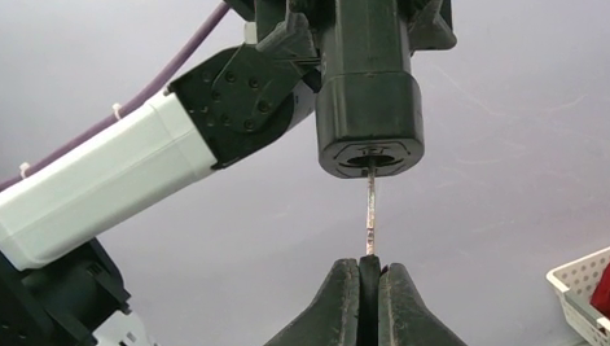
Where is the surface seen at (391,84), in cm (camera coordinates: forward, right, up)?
(13.5, 2.1, 2.1)

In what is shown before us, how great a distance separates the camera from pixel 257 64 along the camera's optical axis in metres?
0.31

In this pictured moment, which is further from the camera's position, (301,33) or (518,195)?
(518,195)

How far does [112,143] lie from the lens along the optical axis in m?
0.36

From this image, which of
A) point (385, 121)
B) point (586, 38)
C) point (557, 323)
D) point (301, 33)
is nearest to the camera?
point (385, 121)

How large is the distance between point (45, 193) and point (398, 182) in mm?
442

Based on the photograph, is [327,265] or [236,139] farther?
[327,265]

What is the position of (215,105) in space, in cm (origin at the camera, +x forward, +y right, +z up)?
(32.9, -4.9, 3.8)

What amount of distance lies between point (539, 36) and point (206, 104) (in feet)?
1.68

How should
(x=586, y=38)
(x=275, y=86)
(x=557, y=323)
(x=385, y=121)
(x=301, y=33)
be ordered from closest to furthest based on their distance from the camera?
(x=385, y=121), (x=301, y=33), (x=275, y=86), (x=586, y=38), (x=557, y=323)

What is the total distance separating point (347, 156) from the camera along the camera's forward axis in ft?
0.47

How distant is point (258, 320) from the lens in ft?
2.49

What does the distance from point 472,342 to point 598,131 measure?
34.2cm

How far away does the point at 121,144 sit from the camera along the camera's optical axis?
35.8cm

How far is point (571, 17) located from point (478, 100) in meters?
0.15

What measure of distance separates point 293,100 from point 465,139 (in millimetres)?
438

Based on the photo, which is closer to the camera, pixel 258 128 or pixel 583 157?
pixel 258 128

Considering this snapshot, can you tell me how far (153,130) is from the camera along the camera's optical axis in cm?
34.8

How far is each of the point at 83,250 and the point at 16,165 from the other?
1.105ft

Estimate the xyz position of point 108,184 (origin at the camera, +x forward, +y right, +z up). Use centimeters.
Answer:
(37.1, -12.2, -0.8)

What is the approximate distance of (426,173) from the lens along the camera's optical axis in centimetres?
71.6

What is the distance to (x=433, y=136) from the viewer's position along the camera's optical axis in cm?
70.6

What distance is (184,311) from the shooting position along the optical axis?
756 mm
